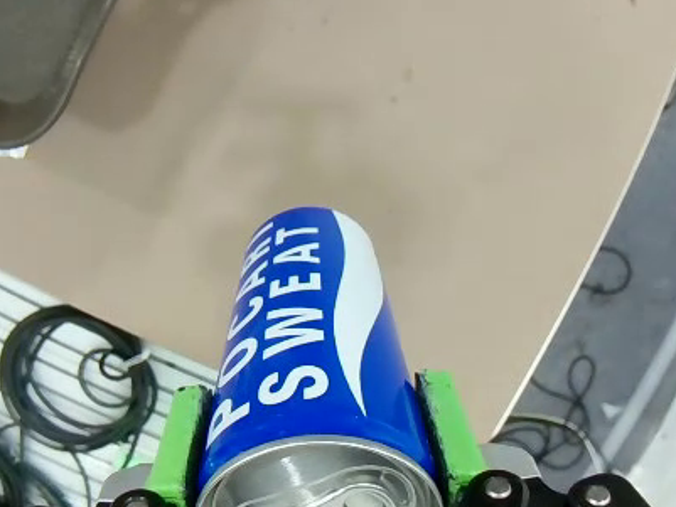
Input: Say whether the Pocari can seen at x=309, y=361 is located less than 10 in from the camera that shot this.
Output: yes
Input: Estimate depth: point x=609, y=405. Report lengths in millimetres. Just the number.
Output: 1562
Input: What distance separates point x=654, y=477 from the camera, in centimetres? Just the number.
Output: 145.8
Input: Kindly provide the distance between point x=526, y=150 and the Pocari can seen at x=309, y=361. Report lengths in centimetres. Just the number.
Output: 41.6
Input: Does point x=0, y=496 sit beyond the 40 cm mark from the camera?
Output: yes
